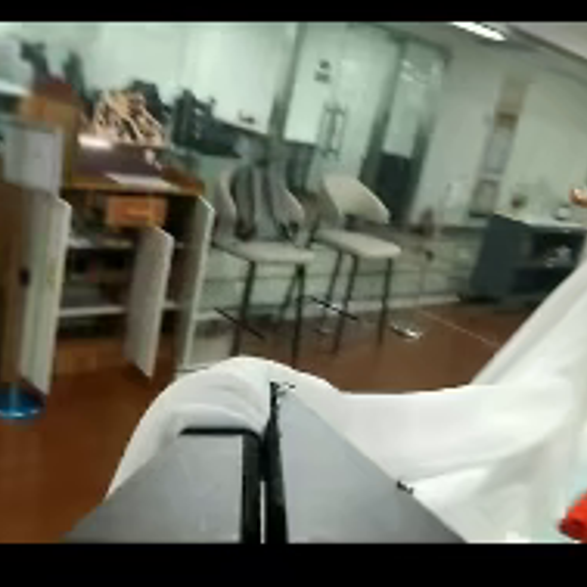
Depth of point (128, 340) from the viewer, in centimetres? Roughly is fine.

316 centimeters

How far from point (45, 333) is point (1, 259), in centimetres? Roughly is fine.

31 centimeters

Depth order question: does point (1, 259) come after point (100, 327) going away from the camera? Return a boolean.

false

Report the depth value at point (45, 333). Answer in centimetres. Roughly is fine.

271 centimeters

